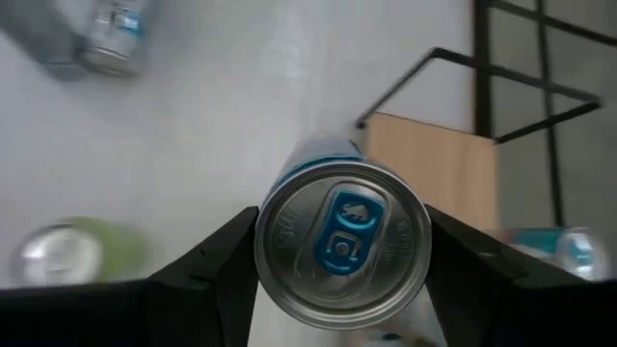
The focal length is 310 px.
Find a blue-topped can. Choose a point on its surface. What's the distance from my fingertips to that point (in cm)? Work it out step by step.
Where the fingertips would meet: pixel (338, 226), depth: about 10.9 cm
Blue-topped can: pixel (343, 234), depth: about 9.1 cm
Forward = object depth - fingertip depth = 9.1 - 10.9 = -1.8 cm
Right of the fingertips: about 0.0 cm
Down from the fingertips: about -0.1 cm
Straight-line distance = sqrt(forward^2 + right^2 + down^2) = sqrt((-1.8)^2 + 0.0^2 + (-0.1)^2) = 1.8 cm
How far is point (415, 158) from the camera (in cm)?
41.0
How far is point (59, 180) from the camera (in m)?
0.348
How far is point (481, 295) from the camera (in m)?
0.068
